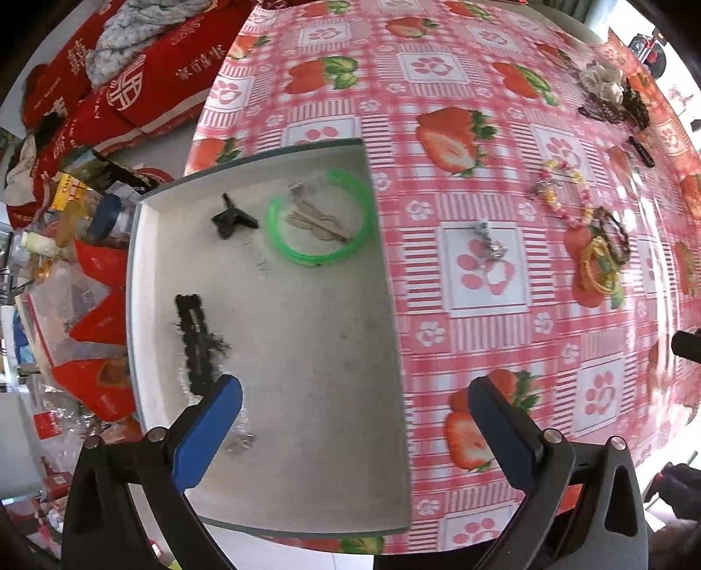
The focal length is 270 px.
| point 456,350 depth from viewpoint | 7.3 in |
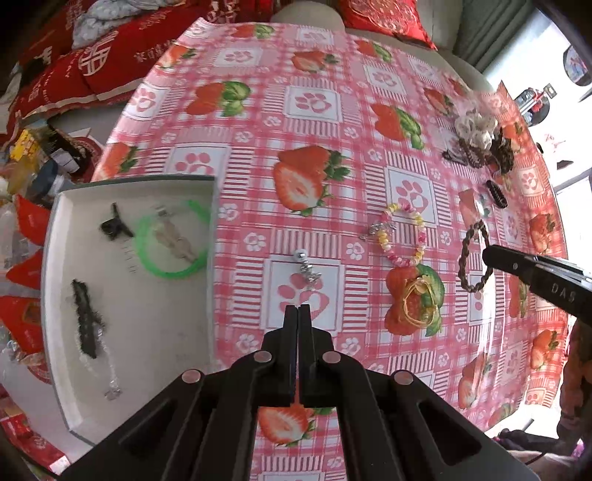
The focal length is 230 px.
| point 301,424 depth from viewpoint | 7.3 in |
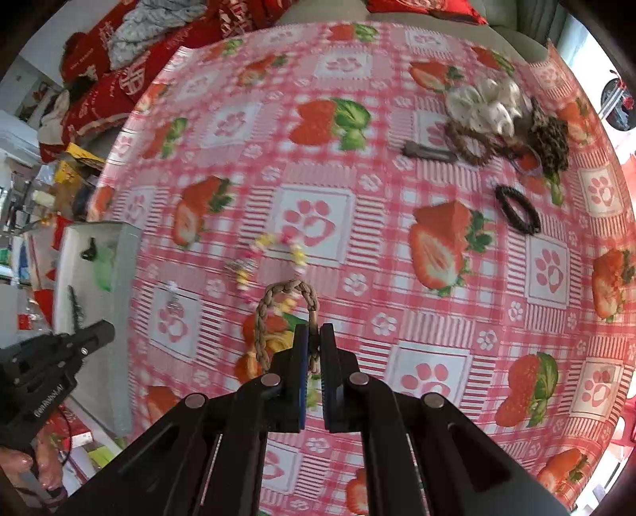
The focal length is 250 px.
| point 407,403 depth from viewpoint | 2.8 in |
